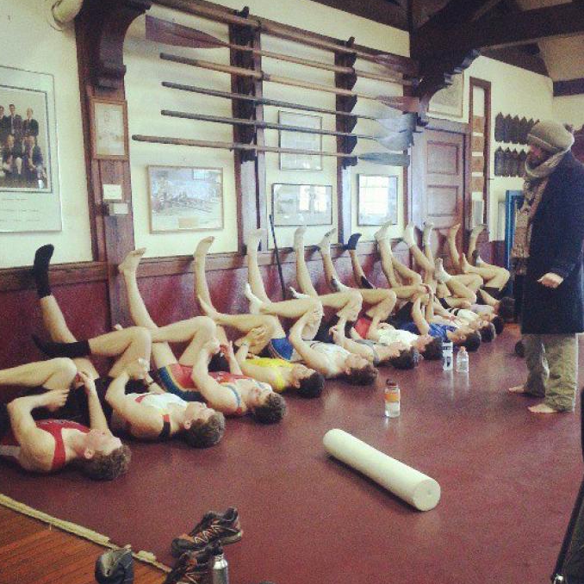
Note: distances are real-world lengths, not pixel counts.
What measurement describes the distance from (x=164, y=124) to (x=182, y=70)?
486 mm

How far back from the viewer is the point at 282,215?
6.06m

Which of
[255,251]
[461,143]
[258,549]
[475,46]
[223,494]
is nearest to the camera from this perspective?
[258,549]

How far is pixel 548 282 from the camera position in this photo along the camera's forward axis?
3.81 meters

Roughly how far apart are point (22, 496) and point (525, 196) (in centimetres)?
329

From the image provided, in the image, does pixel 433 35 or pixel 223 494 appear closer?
pixel 223 494

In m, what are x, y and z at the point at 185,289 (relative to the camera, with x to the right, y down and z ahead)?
(-0.84, -0.02, 5.23)

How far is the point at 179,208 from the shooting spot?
5200 mm

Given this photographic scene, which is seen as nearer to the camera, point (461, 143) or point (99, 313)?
point (99, 313)

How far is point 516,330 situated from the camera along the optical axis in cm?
717

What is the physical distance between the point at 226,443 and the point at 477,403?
5.71 feet

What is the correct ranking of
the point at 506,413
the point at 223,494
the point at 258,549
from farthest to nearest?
the point at 506,413, the point at 223,494, the point at 258,549

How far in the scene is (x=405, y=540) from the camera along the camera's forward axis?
2.56 meters

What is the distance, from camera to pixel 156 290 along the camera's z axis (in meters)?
5.03

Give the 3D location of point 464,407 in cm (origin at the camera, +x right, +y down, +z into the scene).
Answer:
(112, 75, 430)

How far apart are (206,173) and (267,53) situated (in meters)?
1.12

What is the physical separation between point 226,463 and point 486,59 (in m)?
7.42

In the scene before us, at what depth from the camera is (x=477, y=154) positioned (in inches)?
351

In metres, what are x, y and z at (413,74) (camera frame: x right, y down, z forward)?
(1.35, -2.41, 7.37)

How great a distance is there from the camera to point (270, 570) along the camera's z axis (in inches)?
92.6

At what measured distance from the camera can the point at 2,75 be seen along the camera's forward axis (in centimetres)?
411

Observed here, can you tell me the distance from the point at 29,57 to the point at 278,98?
2.32 m

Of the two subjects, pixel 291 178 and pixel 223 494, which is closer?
pixel 223 494
